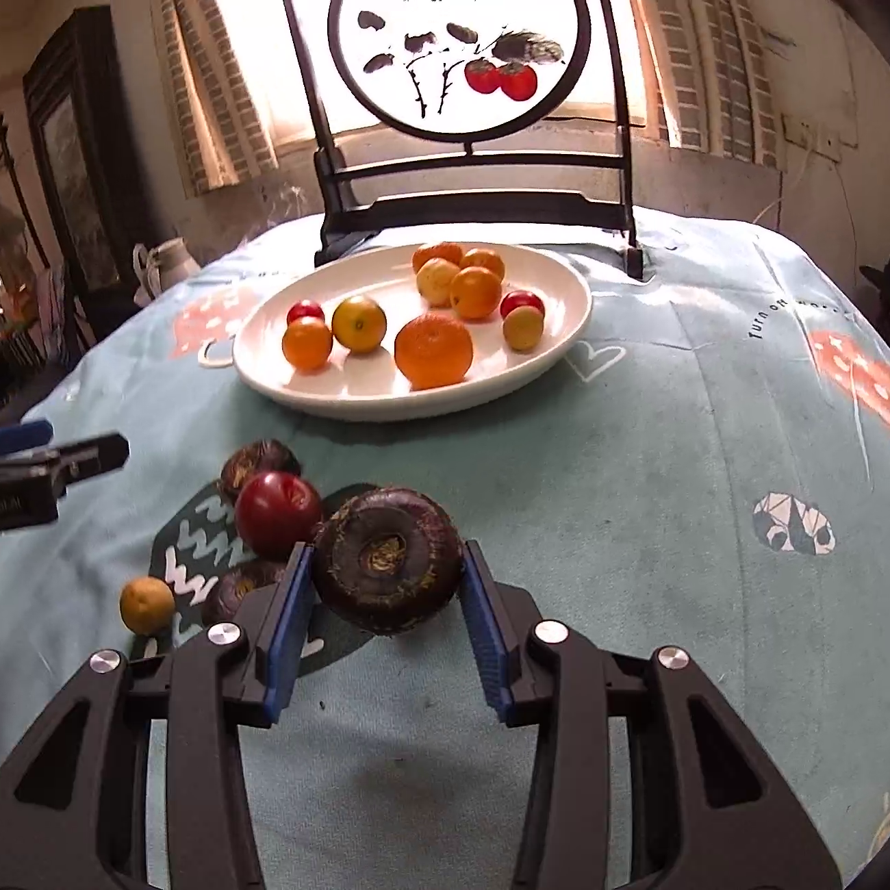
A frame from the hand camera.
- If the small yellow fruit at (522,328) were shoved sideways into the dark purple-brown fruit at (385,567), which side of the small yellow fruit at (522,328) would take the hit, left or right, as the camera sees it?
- left
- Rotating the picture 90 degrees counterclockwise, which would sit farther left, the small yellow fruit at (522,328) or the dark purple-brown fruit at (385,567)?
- the small yellow fruit
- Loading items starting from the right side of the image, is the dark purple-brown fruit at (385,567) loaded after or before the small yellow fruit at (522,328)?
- after
